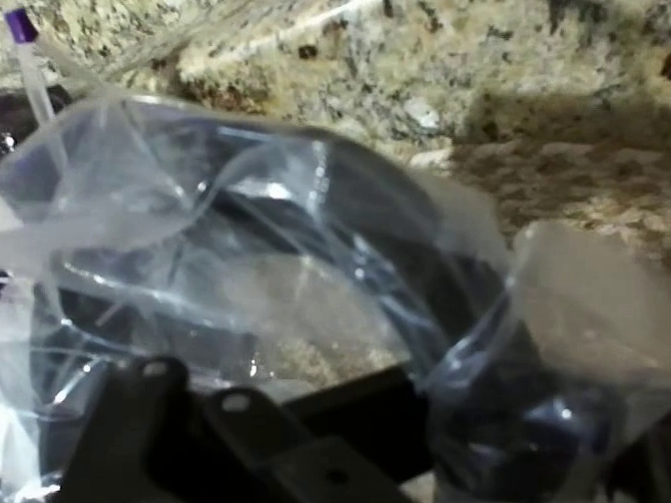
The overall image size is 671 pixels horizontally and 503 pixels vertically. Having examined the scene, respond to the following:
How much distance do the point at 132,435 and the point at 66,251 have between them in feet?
0.211

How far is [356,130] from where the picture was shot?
0.978 ft

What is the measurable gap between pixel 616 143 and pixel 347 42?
10.7cm

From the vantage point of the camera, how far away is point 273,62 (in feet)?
0.950

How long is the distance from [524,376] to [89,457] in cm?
7.2

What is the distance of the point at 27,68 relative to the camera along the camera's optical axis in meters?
0.263

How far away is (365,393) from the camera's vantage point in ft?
0.402

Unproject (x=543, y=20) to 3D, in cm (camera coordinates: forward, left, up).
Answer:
(25.7, -7.1, 7.9)

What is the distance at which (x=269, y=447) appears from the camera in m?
0.105

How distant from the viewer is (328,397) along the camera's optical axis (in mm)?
121

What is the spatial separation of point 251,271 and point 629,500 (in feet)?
0.275

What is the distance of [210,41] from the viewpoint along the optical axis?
0.300 meters

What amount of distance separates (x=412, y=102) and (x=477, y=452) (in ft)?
0.673

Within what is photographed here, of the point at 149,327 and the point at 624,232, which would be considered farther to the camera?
the point at 624,232

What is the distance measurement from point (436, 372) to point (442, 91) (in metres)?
0.176

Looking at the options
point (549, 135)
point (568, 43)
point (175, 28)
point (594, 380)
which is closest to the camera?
point (594, 380)

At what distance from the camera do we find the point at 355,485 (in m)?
0.092

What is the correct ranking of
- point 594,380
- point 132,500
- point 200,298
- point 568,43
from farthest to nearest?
point 568,43 → point 200,298 → point 594,380 → point 132,500

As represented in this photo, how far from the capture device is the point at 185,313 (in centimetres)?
15.0

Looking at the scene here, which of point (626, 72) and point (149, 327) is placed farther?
point (626, 72)

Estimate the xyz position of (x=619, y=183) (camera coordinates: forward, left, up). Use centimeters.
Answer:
(28.5, -10.9, 2.6)

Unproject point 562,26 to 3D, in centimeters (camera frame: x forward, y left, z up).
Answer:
(25.6, -7.8, 7.7)

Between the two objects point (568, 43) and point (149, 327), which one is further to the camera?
point (568, 43)
